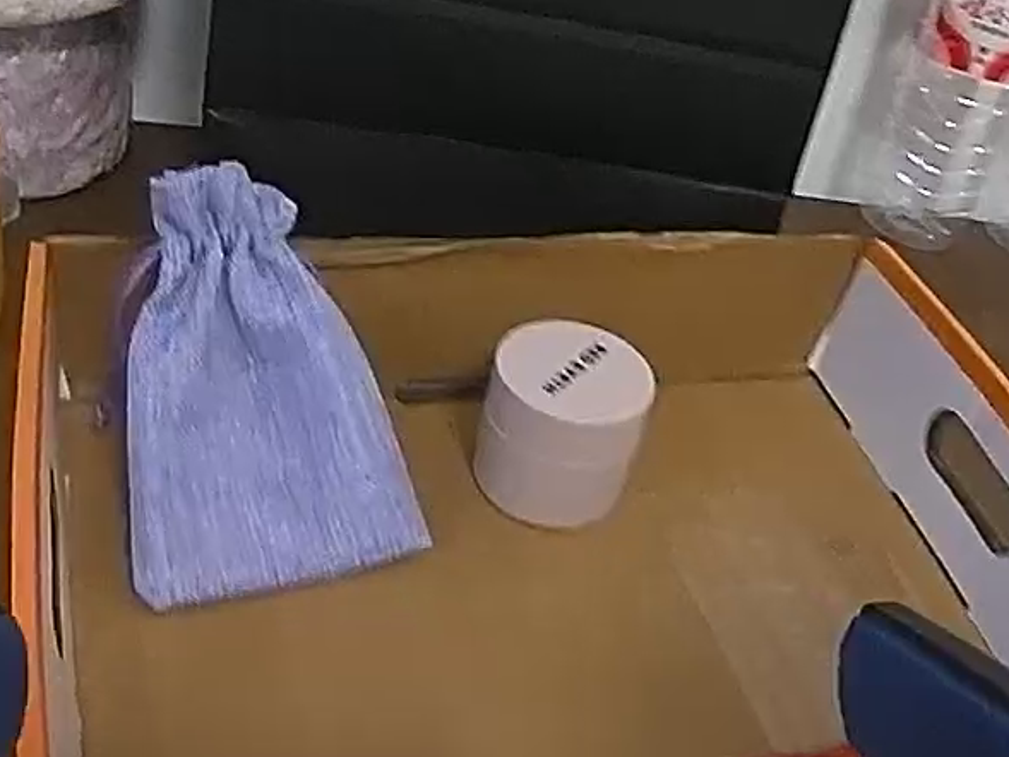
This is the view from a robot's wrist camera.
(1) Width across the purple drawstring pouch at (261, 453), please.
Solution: Approximately 0.078 meters.
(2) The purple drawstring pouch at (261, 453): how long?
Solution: It's about 0.135 meters long.
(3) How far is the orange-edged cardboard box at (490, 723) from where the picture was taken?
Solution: The depth is 0.371 meters.
